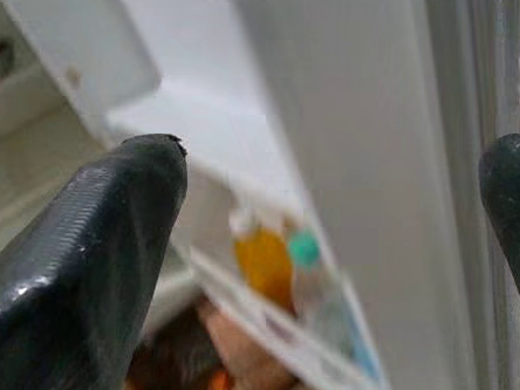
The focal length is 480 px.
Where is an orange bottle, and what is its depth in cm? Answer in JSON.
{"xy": [262, 259], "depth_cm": 53.4}
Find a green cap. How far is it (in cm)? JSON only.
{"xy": [301, 245], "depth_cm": 45.3}
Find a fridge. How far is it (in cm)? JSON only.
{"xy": [301, 15], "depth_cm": 21.4}
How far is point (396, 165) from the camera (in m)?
0.281
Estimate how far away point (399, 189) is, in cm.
29.1
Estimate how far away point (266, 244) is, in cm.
53.5
